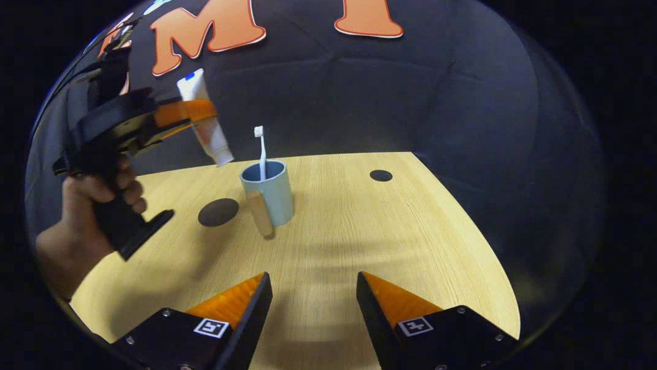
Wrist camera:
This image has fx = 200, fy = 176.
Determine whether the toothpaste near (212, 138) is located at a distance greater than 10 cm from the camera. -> Yes.
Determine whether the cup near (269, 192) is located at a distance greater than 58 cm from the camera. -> No.
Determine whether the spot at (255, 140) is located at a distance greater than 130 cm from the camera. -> No.
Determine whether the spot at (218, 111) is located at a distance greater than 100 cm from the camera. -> No.
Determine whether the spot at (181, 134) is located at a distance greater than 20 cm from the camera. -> Yes.
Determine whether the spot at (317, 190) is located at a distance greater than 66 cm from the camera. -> No.
